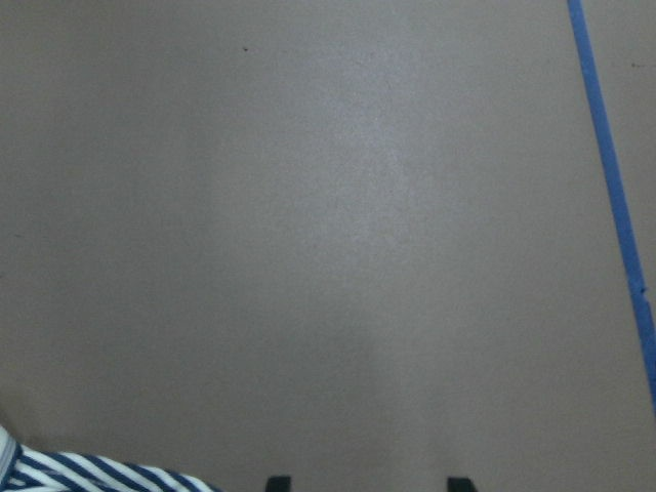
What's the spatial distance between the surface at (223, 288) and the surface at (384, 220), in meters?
Best guess: 0.092 meters.

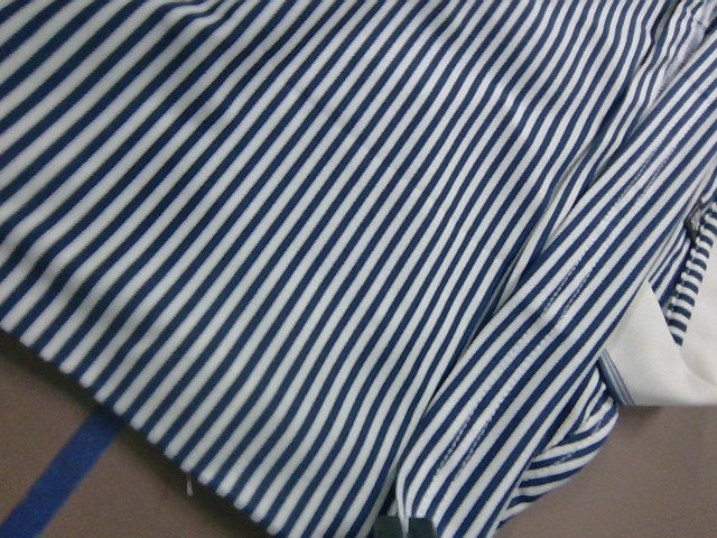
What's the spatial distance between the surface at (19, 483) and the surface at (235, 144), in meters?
Best guess: 0.119 meters.

